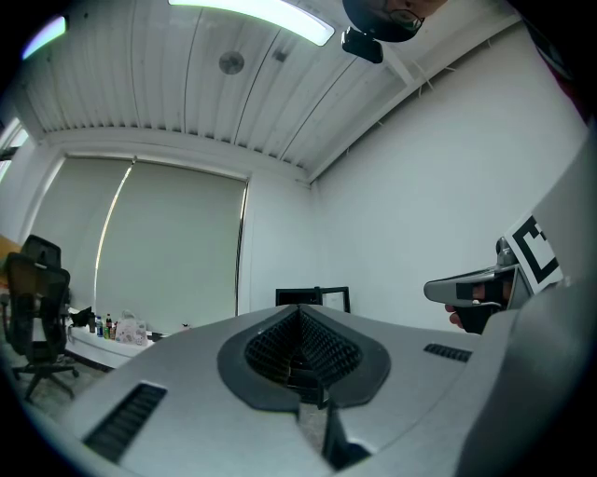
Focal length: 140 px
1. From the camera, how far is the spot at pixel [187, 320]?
112 cm.
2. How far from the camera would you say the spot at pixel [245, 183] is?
198 cm.
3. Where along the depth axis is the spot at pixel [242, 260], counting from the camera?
148 cm.
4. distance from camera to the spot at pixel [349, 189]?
179 cm.
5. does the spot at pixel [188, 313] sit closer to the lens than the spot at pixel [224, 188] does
Yes.
